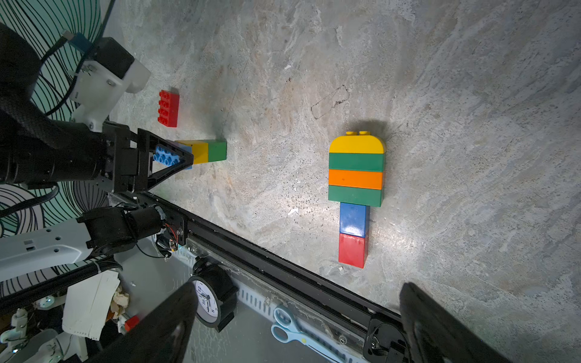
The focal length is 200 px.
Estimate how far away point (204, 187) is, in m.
0.426
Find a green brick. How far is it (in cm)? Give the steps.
Location: (356, 195)
Opposite edges: (328, 193), (382, 198)
Apparent span = √((382 − 328)² + (198 − 193)²) = 54 px
Real span ≈ 6.3 cm
Distance = focal length × real span ÷ apparent span = 200 × 6.3 ÷ 54 = 23.3 cm
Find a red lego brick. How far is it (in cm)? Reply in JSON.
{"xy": [168, 102], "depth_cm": 41.2}
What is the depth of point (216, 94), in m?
0.373
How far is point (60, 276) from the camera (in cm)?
61.0
